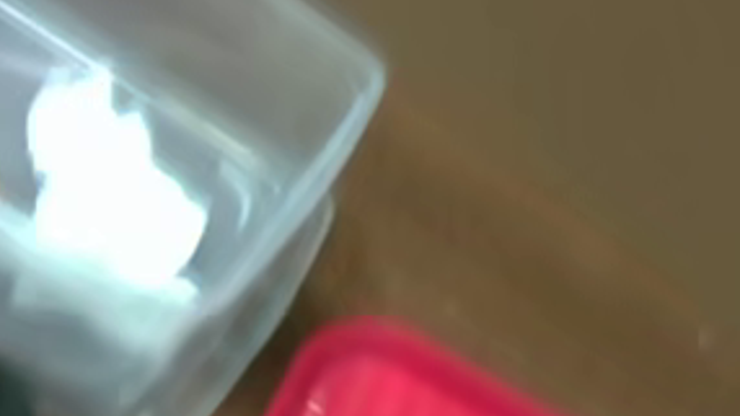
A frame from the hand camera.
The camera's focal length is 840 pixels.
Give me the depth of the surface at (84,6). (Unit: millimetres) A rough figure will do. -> Around 462 mm.
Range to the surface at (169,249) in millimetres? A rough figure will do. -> Around 396 mm.
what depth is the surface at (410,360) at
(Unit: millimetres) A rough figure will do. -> Around 432 mm.
